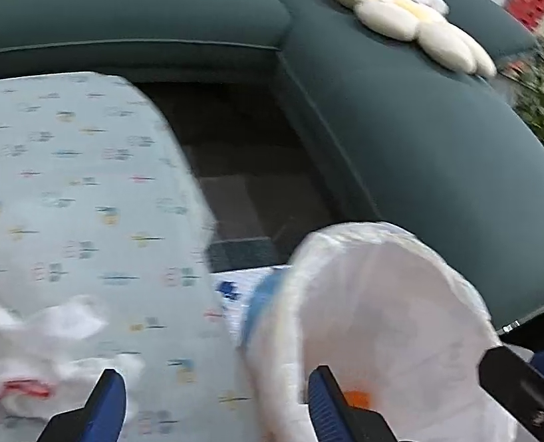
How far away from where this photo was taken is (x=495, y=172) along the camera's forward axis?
693 mm

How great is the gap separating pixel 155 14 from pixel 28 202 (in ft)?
2.026

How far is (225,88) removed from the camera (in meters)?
1.261

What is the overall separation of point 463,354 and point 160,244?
313mm

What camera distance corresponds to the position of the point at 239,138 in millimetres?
1136

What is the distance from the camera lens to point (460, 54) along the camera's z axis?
85.2 centimetres

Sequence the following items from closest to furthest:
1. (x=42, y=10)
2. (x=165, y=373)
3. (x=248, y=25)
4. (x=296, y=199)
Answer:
1. (x=165, y=373)
2. (x=42, y=10)
3. (x=248, y=25)
4. (x=296, y=199)

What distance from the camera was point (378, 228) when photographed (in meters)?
0.365

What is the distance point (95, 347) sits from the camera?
0.235 m

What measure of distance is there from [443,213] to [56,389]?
1.883 feet

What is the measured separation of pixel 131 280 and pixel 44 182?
11.9cm

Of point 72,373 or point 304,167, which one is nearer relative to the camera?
point 72,373

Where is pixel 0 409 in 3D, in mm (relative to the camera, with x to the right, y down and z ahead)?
(-160, 110, 185)

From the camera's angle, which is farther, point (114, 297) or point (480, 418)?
point (480, 418)

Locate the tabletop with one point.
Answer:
[52, 155]

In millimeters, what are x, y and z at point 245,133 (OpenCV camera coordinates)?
(-71, -253, 1162)

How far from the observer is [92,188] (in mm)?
314

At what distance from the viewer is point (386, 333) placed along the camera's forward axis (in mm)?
440
